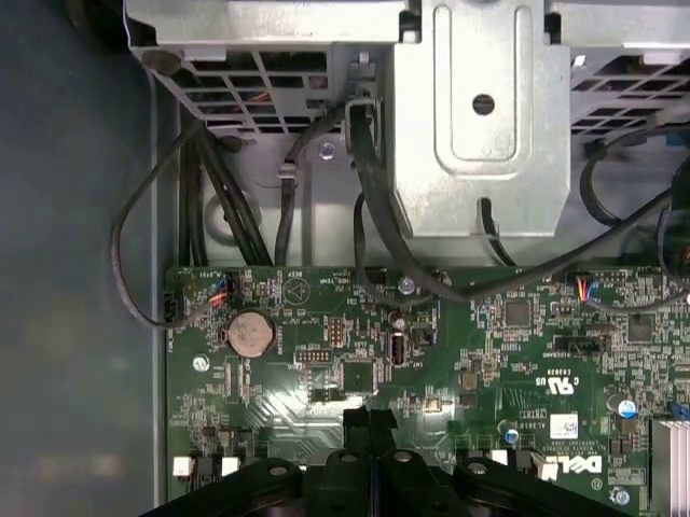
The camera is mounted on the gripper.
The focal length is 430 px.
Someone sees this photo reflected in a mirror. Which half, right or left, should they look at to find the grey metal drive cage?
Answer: Left.
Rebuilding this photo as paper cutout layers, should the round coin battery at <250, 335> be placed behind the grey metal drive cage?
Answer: Yes.
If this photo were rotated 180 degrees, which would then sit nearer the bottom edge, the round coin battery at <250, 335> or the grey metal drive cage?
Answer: The grey metal drive cage.
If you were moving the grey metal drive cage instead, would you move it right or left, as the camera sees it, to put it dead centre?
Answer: Left.
